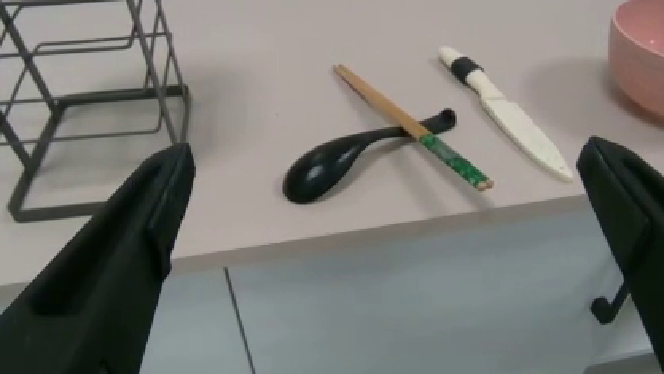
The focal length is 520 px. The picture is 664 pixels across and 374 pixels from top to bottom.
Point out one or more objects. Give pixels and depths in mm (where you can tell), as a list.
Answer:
- rack (39, 40)
- spoon (330, 169): 378 mm

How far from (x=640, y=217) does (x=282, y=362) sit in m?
0.42

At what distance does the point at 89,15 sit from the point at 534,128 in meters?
0.54

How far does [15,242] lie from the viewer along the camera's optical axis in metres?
0.37

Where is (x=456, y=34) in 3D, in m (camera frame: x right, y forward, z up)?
(0.140, 0.581, 0.172)

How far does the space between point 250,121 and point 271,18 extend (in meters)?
0.22

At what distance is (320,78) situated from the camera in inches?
20.22

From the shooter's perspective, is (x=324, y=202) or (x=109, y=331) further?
(x=324, y=202)

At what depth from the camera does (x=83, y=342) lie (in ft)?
0.25

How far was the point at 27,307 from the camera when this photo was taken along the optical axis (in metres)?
0.08

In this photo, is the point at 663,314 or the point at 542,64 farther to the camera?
the point at 542,64

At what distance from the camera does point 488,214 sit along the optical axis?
36.9 centimetres

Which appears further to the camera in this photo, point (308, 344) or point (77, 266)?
point (308, 344)

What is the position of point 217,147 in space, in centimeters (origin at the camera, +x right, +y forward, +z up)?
(-9.5, 43.7, 3.3)

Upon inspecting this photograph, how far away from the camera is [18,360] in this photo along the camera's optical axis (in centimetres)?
7.3

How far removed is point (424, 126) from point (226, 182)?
16.8 centimetres

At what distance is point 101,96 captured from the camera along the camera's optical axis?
486 millimetres

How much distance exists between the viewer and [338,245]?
0.36 metres
